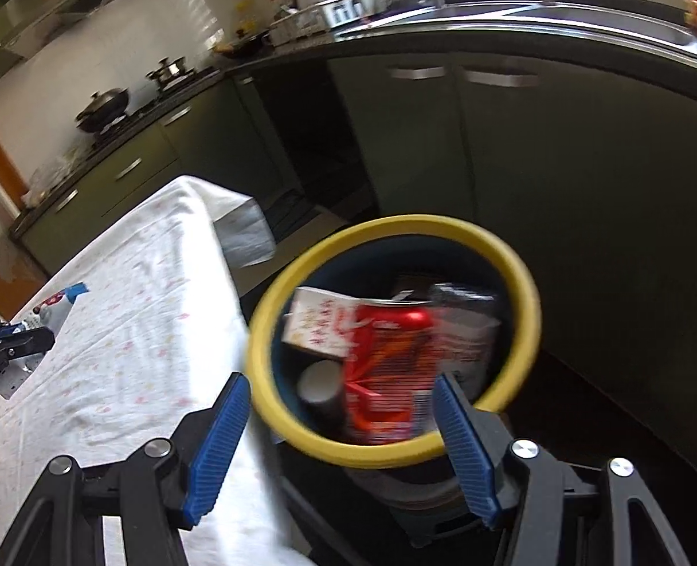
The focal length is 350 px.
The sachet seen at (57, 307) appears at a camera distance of 198 mm.
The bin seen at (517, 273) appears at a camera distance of 245 mm.
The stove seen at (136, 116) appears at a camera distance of 1350 mm.
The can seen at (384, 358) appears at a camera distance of 239 mm.
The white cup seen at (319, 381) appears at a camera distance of 307 mm.
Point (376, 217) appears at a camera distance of 1137 mm.
